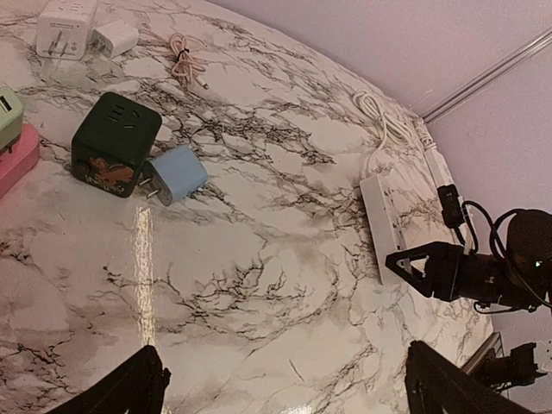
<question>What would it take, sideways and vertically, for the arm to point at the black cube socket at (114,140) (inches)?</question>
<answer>Left by 4.7 inches; up by 2.3 inches</answer>
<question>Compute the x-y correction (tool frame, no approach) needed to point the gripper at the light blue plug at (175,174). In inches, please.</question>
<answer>Left by 3.6 inches; up by 0.7 inches</answer>
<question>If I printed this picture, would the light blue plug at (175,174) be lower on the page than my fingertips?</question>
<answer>Nope</answer>
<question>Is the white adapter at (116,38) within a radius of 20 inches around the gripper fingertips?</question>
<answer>Yep</answer>
